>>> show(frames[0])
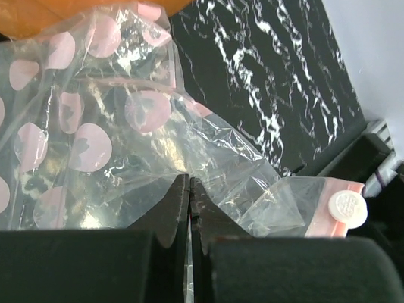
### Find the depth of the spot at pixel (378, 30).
Approximately 56.2 cm.

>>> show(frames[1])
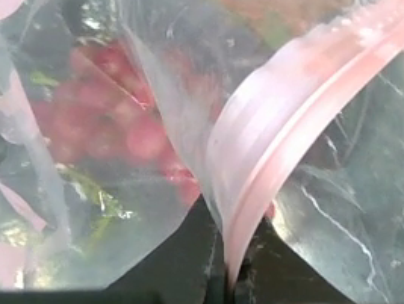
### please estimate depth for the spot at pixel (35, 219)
Approximately 31.7 cm.

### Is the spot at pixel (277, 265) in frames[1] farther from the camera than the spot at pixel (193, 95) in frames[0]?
No.

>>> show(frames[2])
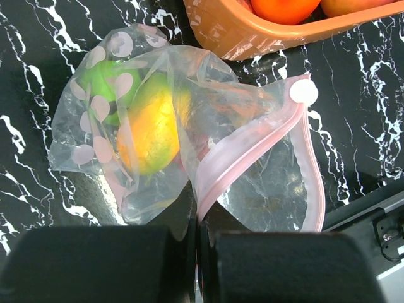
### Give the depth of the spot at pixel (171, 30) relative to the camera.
Approximately 34.3 cm.

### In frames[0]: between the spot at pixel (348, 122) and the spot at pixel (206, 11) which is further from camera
The spot at pixel (348, 122).

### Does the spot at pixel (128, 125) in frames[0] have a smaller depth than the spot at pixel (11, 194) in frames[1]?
Yes.

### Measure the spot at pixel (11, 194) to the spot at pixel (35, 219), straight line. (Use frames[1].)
Approximately 1.9 cm.

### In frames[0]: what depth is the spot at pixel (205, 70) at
Approximately 39.4 cm.

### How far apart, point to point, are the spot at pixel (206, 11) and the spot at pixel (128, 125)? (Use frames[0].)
Approximately 28.7 cm.

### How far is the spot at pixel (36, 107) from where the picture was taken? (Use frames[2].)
Approximately 31.8 cm.

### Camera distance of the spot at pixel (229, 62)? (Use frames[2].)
Approximately 36.4 cm.

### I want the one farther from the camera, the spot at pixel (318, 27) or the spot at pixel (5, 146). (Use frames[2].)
The spot at pixel (5, 146).

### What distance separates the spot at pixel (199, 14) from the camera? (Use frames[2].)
Approximately 27.0 cm.

